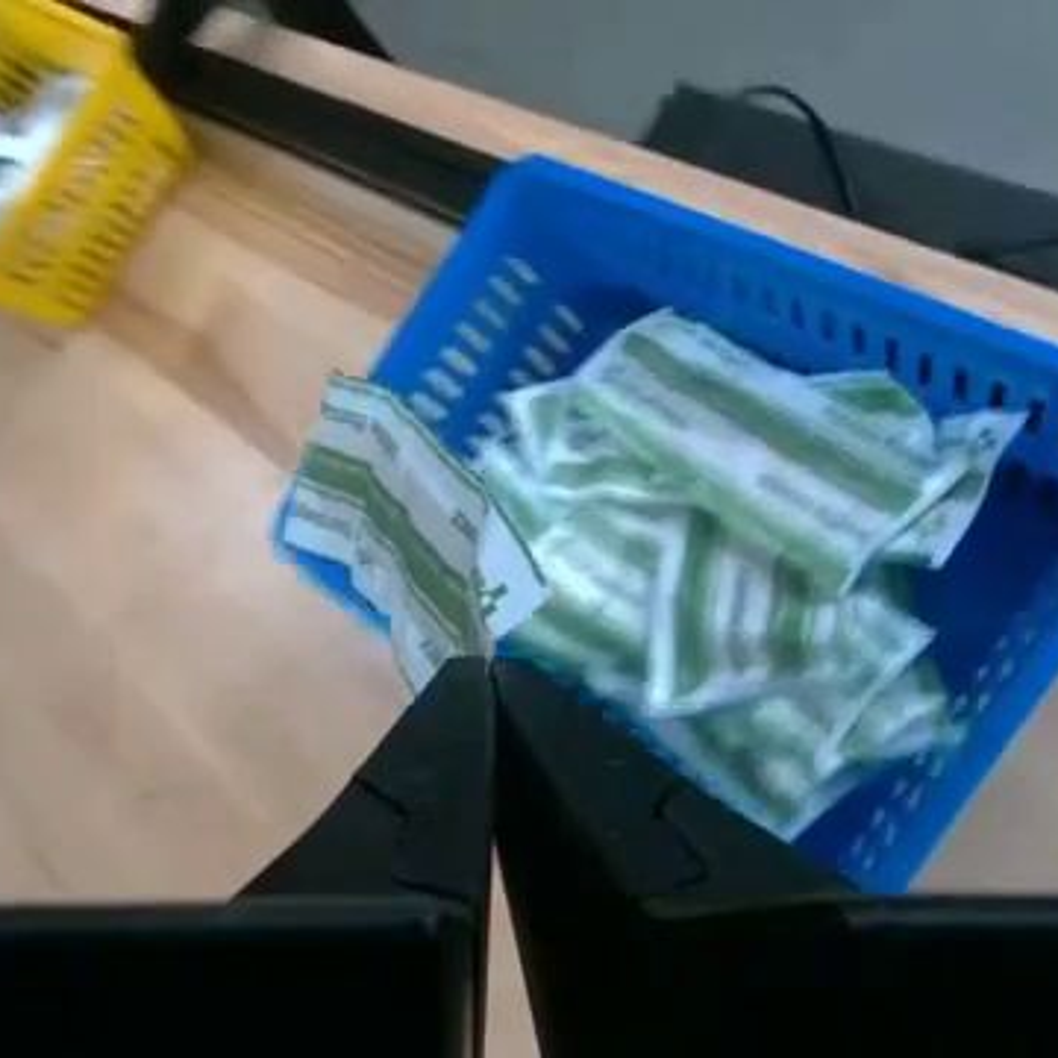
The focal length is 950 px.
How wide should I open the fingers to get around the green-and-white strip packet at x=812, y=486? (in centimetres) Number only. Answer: 3.6
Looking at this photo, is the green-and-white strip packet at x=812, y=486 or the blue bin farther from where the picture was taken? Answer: blue bin
